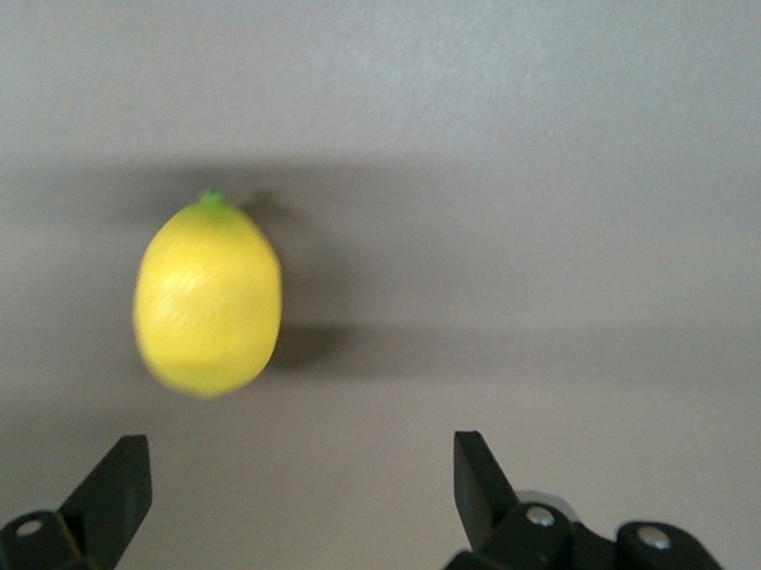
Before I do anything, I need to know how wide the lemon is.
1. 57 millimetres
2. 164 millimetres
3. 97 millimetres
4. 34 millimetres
1
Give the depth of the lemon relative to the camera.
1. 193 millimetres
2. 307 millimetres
1
